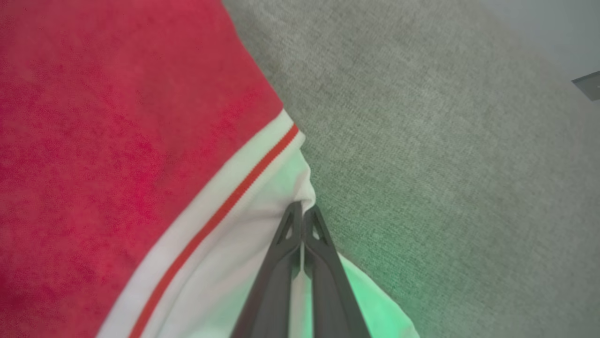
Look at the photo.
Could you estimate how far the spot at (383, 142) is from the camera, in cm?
Around 11.4 cm.
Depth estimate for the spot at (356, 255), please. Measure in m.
Looks like 0.108 m.
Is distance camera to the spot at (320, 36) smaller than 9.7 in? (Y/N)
Y
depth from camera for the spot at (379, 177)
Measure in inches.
Around 4.4 in.
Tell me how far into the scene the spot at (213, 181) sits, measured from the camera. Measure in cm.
Approximately 9.2 cm.
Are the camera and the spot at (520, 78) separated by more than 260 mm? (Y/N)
N
